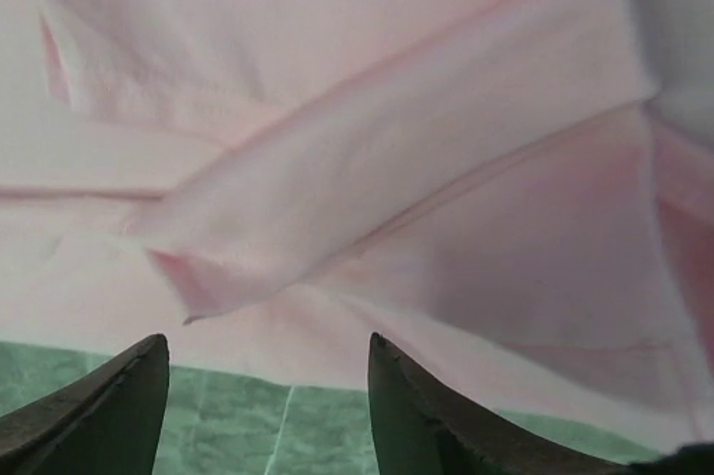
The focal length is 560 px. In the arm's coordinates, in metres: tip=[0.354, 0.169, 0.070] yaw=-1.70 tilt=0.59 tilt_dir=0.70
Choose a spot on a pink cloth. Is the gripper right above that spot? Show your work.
Pink cloth: at (440, 152)
Where the gripper would land: (341, 266)
Error right in the picture ~ 0.029 m
Error up in the picture ~ 0.043 m
Picture right, in the arm's axes = (cos(yaw), sin(yaw)) = (cos(-1.70), sin(-1.70)) = (-0.129, -0.992)
Picture up, in the arm's axes = (-sin(yaw), cos(yaw)) = (0.992, -0.129)
Move = error right * picture right + error up * picture up = 0.029 * (-0.129, -0.992) + 0.043 * (0.992, -0.129) = (0.039, -0.034) m
Goal = tip + move = (0.354, 0.169) + (0.039, -0.034) = (0.393, 0.135) m
Distance to move = sqrt(0.039**2 + (-0.034)**2) = 0.052 m
Lined up (within 0.02 m)? 0.052 >= 0.02, so no
